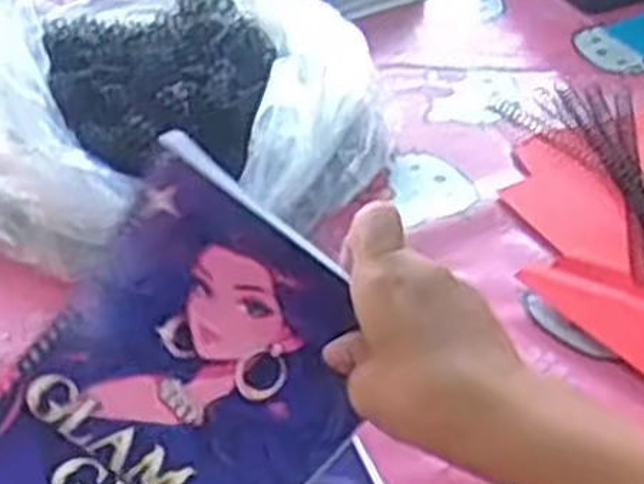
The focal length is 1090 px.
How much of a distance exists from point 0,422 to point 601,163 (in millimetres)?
395

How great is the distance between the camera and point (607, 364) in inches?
22.40

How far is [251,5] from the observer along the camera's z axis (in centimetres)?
75.0

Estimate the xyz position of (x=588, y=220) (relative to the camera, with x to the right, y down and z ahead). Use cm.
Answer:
(16.4, -1.3, 65.9)

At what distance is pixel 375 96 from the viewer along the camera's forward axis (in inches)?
28.87

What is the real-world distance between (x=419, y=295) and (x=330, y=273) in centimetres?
5.1

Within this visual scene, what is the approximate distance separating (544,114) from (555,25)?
14.9 centimetres

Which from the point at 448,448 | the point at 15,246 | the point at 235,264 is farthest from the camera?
the point at 15,246

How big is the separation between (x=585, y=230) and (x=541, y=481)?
0.29m

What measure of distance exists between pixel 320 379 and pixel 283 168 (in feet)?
0.54

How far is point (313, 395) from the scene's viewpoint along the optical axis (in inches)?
20.25

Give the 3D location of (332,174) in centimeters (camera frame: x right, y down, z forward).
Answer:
(0.7, -4.2, 68.2)

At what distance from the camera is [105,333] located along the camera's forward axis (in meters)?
0.54

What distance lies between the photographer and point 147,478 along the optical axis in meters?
0.52

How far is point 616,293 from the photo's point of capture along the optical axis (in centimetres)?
60.4

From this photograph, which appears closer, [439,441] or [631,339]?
[439,441]

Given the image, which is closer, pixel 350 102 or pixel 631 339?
pixel 631 339

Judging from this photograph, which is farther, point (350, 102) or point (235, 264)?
point (350, 102)

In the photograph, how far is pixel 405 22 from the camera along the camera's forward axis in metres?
0.97

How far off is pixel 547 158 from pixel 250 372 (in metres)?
0.29

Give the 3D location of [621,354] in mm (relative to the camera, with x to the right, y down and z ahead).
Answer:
(158, 59, 566)

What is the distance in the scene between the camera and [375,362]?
0.43 meters

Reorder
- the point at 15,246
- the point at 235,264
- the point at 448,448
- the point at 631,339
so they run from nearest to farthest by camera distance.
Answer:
the point at 448,448
the point at 235,264
the point at 631,339
the point at 15,246
